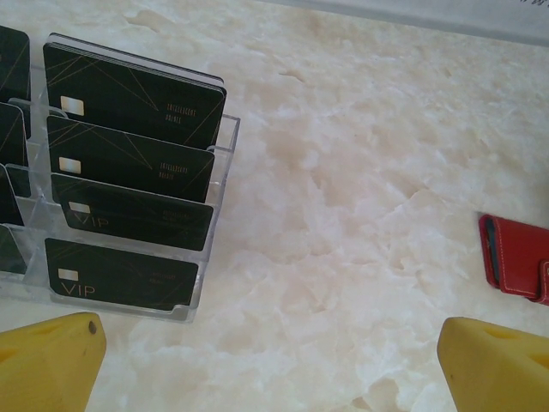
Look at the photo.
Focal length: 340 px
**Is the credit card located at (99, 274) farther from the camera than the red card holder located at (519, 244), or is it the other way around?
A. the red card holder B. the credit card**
A

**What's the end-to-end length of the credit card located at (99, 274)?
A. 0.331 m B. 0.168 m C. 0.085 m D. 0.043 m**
C

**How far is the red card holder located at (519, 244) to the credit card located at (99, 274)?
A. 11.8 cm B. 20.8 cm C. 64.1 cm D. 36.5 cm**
D

